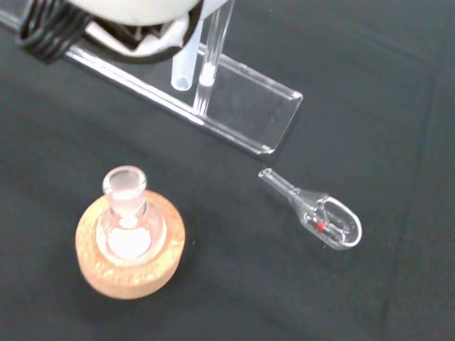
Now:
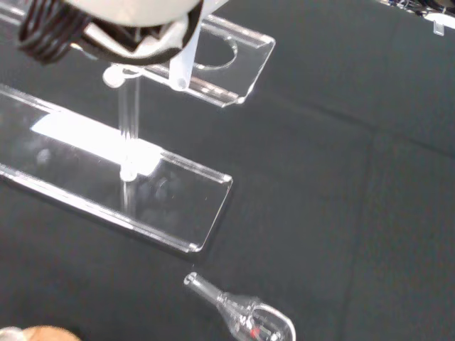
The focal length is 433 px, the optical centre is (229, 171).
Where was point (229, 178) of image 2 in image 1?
[299, 95]
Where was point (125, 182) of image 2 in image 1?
[204, 87]
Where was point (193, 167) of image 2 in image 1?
[265, 82]
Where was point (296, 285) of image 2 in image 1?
[361, 192]
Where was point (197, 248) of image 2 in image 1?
[270, 150]
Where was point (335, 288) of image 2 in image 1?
[398, 199]
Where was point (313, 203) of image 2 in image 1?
[378, 125]
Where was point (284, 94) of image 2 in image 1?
[351, 27]
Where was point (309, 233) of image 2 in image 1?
[374, 150]
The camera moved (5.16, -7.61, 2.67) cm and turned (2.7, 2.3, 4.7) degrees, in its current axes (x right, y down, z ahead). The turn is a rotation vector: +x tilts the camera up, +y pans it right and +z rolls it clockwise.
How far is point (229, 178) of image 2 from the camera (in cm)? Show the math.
Same point in image 1: (299, 95)
Lens distortion: small
With the camera's turn undone = (299, 95) rotated by (-2.7, -2.3, -4.7) degrees = (275, 112)
Disparity in y = 112 − 178 = -66 px
Pixels from centre = 112 − 171 = -59 px
Depth = (focal length × move down − pixels from centre × move ahead) / disparity = (433 × (-7.61) − (-59) × 2.67) / (-66) = (-3295.13 − (-157.53)) / (-66) = -3137.6 / (-66) = 47.5 cm
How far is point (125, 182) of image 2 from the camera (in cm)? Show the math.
Same point in image 1: (204, 87)
Lens distortion: small
With the camera's turn undone = (204, 87) rotated by (-2.7, -2.3, -4.7) degrees = (181, 111)
Disparity in y = 111 − 182 = -71 px
Pixels from centre = 111 − 171 = -60 px
Depth = (focal length × move down − pixels from centre × move ahead) / disparity = (433 × (-7.61) − (-60) × 2.67) / (-71) = (-3295.13 − (-160.2)) / (-71) = -3134.93 / (-71) = 44.2 cm
